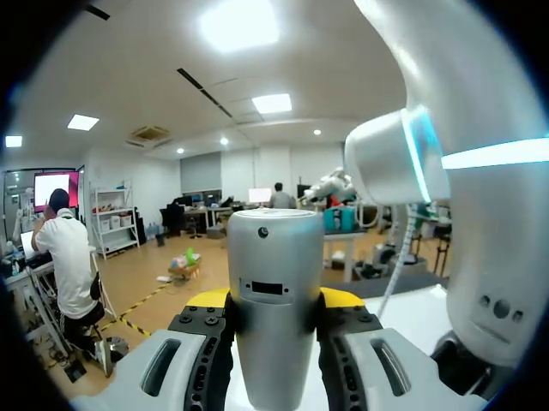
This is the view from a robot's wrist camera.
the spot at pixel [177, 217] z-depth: 4.70 m
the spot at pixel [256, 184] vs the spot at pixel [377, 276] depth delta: 3.05 m
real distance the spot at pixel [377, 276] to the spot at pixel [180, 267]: 2.43 m
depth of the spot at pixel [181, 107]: 2.33 m
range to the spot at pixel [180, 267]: 2.01 m
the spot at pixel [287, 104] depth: 2.75 m
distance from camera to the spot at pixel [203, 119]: 3.00 m
